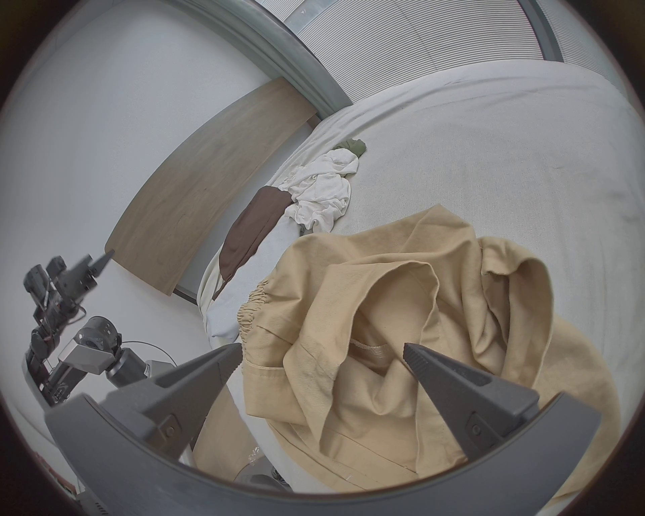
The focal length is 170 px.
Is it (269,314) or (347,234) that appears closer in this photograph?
(269,314)

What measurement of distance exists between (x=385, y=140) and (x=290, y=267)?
38.5 centimetres

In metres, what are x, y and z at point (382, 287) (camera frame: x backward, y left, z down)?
(-0.110, -0.040, 0.019)

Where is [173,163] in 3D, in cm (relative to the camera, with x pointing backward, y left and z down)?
(-59.5, 69.4, -44.6)

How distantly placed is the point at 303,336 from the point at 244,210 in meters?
0.53

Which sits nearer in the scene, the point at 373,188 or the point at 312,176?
the point at 373,188

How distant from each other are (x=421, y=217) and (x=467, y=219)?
70 mm

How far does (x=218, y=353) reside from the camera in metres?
0.07

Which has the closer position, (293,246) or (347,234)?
(293,246)

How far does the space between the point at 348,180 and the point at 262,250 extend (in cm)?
24.7

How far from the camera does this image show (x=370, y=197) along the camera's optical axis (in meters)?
0.28

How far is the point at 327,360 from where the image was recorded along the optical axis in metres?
0.10

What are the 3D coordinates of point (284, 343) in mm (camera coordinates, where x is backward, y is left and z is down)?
(-132, 31, 69)

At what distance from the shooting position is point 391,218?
0.23 metres

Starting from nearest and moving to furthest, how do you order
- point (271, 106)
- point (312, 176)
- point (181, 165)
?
point (312, 176) → point (181, 165) → point (271, 106)

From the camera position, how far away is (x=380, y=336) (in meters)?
0.12

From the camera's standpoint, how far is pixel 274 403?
4.14 inches

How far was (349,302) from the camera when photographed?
121mm

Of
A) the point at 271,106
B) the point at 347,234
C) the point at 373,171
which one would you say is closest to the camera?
the point at 347,234

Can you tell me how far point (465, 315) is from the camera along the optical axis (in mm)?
91

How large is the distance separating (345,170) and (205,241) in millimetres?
759

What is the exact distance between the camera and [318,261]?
18.9cm

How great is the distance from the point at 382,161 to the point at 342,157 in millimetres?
104
